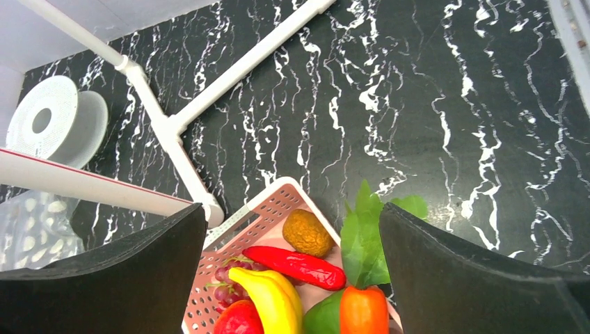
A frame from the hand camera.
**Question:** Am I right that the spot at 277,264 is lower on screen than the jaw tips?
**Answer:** Yes.

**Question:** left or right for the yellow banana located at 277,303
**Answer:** left

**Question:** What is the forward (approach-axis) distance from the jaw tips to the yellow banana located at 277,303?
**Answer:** 0.5 in forward.

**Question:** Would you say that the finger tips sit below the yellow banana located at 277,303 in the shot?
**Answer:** No.

